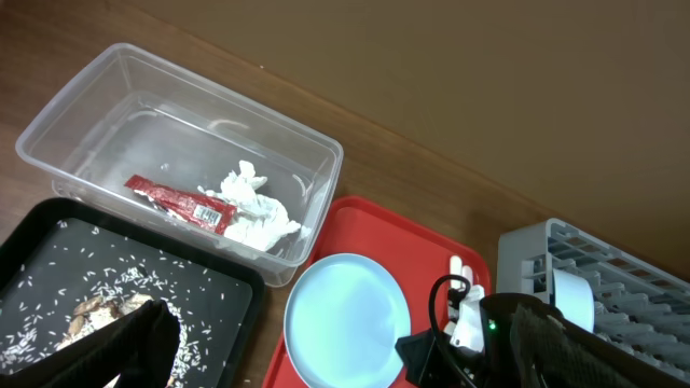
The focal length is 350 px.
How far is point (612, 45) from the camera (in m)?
0.44
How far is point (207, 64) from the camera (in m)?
0.58
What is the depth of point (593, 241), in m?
0.58
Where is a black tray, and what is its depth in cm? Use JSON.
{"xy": [46, 248], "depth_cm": 39.9}
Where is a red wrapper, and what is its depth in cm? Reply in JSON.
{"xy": [202, 209], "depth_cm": 44.3}
